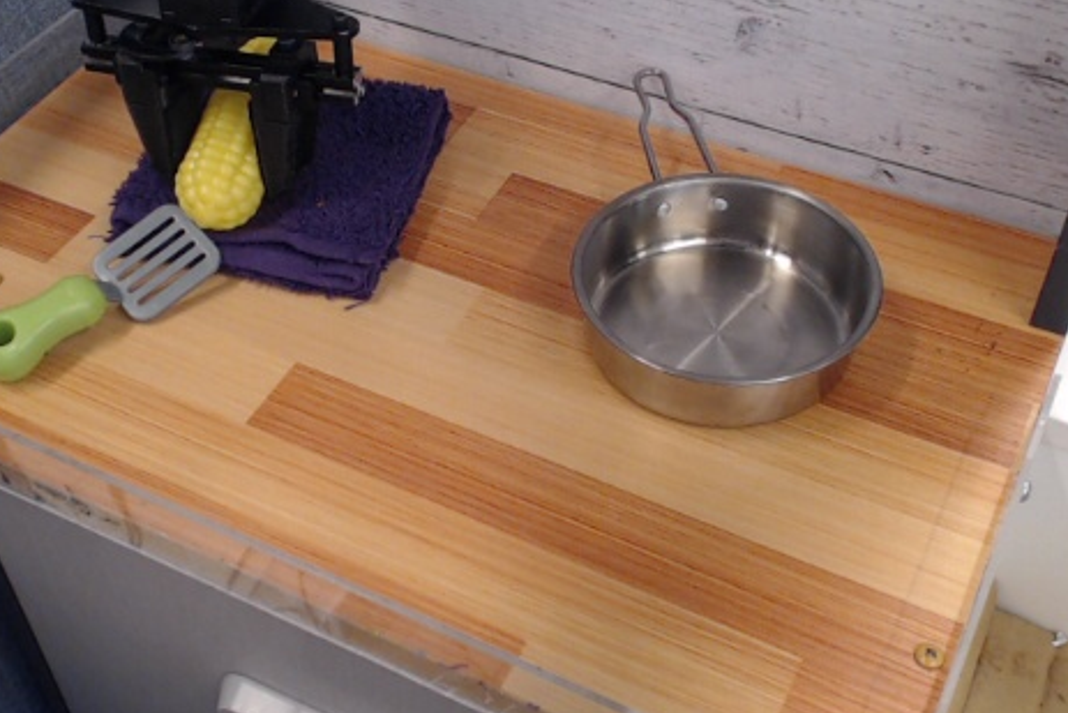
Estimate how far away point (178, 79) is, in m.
0.49
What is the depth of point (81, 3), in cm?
47.7
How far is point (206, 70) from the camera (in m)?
0.48
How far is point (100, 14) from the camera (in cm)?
48.5
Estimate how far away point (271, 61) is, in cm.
48.0
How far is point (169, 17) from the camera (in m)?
0.47
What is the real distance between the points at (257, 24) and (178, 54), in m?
0.04
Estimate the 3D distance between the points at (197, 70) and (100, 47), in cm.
3.6
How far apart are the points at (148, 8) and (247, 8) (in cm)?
3.5
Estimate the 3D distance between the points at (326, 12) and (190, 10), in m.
0.04
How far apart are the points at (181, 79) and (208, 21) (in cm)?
3.4
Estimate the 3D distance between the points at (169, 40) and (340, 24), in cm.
6.9
